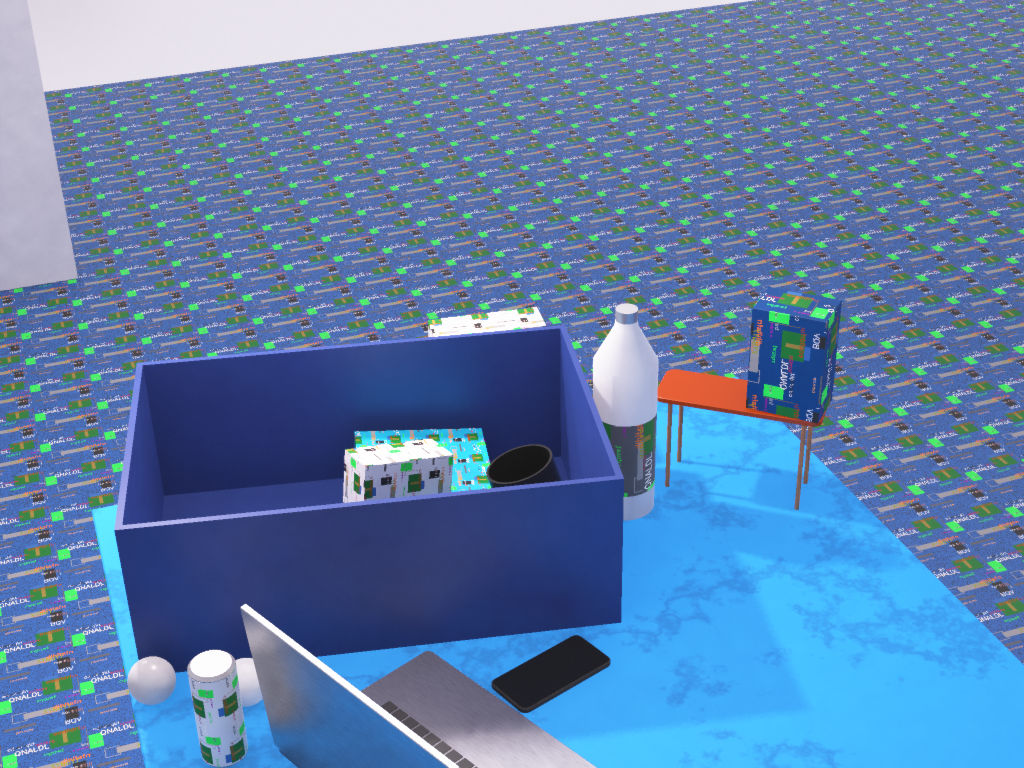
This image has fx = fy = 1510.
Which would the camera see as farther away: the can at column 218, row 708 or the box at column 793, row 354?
box
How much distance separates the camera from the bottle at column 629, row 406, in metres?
2.03
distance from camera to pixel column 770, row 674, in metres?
1.84
